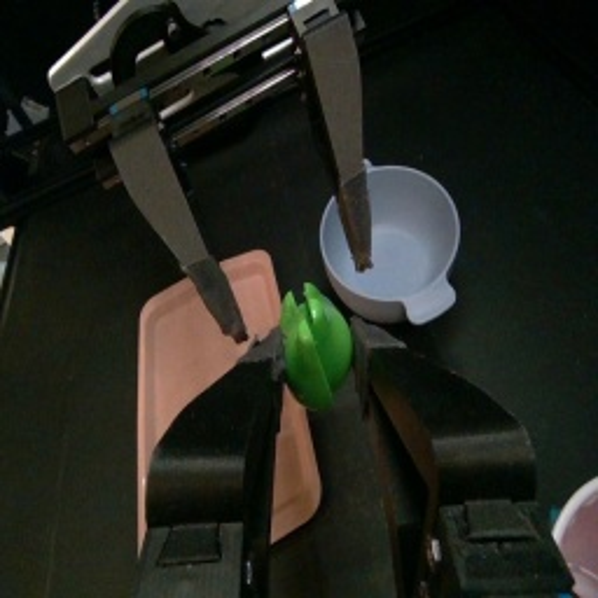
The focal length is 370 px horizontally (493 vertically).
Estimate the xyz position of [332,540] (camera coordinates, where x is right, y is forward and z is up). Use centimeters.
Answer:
(2.2, 25.4, -12.7)

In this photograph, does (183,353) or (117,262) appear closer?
(183,353)

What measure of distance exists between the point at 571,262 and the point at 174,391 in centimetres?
36.5

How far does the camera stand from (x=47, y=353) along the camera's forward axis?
0.394m

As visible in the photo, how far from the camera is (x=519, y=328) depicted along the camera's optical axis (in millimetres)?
299

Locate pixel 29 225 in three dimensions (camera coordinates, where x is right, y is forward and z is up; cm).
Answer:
(-39.2, 52.3, 7.8)

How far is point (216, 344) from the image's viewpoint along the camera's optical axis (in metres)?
0.350

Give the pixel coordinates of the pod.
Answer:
[316,344]

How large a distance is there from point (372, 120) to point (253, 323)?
26.7cm

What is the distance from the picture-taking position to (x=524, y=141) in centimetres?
40.3

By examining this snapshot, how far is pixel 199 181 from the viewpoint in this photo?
1.598 feet

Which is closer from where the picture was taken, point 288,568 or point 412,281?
point 288,568

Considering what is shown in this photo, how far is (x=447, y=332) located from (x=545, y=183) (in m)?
0.174

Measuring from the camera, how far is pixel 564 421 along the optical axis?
10.22 inches

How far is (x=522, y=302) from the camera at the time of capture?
310 millimetres

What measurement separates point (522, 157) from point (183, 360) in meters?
0.386

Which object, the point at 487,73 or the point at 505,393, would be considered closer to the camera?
the point at 505,393

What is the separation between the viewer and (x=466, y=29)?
53.7 cm
